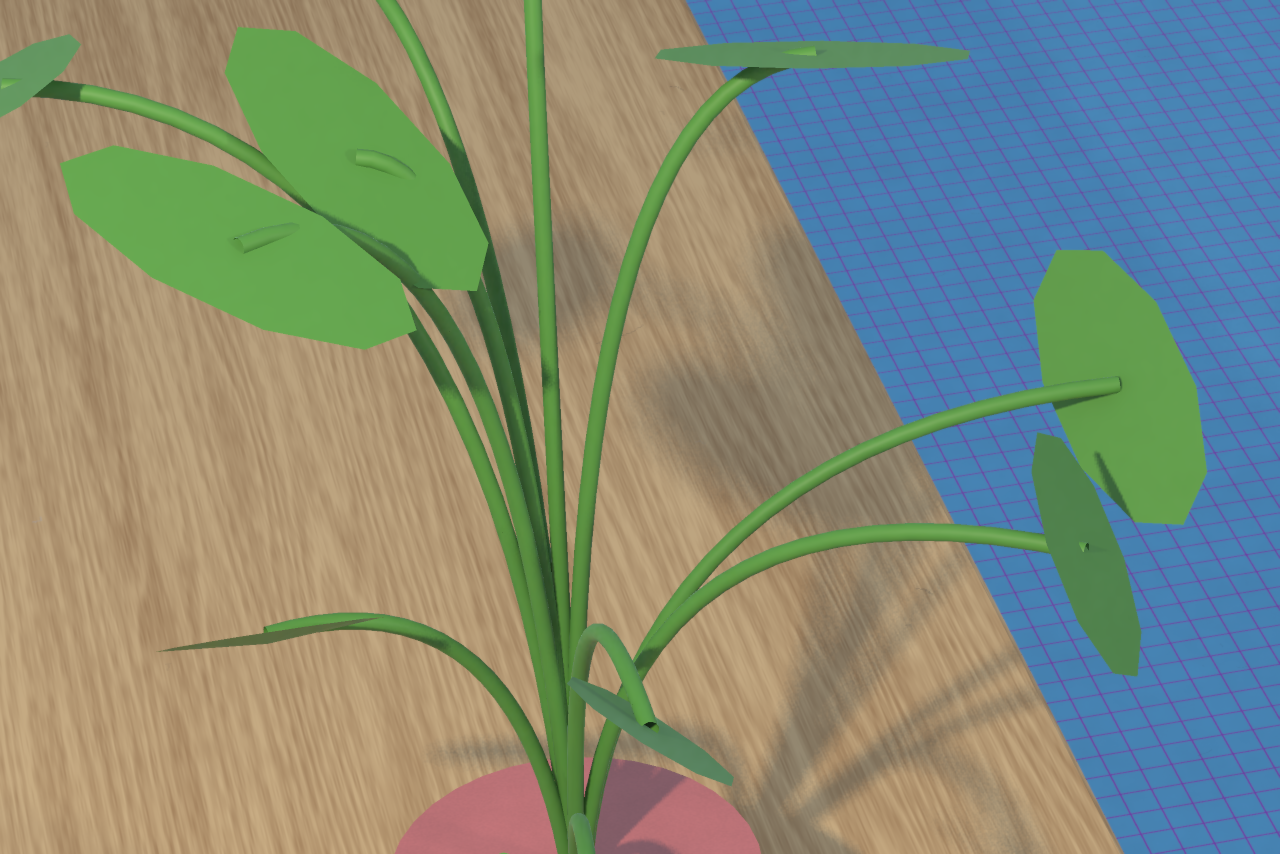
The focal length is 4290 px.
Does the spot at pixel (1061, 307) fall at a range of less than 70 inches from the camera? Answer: yes
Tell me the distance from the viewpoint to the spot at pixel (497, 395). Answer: around 53.8 inches
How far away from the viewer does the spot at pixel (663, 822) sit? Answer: around 41.5 inches
